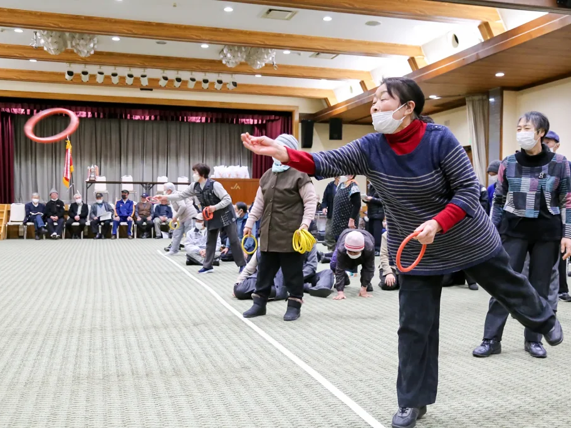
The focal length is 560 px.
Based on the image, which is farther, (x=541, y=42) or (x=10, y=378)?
(x=541, y=42)

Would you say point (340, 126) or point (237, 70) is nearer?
point (237, 70)

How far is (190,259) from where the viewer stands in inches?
316

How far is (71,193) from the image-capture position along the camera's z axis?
55.8 feet

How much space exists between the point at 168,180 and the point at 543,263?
15101 millimetres

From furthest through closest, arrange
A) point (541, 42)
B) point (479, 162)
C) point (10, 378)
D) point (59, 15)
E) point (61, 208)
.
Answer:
point (61, 208), point (479, 162), point (59, 15), point (541, 42), point (10, 378)

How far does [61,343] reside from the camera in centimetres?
352

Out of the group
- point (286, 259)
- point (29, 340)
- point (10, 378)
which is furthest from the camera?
point (286, 259)

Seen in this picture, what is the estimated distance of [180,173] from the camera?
1800cm

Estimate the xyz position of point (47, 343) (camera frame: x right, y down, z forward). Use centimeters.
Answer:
(-151, 82, 354)

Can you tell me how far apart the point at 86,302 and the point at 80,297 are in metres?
0.28

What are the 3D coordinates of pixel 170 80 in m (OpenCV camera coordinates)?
(-3.10, -3.61, 15.11)

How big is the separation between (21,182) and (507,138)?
1340 centimetres

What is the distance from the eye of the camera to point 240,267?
22.7 ft

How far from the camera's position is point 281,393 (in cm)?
259

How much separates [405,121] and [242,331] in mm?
2252

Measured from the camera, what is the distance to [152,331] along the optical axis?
3.88 metres

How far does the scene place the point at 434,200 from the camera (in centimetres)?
205

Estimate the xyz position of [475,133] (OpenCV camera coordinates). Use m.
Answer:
(4.14, -1.76, 12.23)

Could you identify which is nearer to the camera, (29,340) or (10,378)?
(10,378)

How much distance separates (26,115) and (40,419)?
16069 mm

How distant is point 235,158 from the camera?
18.3m

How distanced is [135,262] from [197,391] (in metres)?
6.04
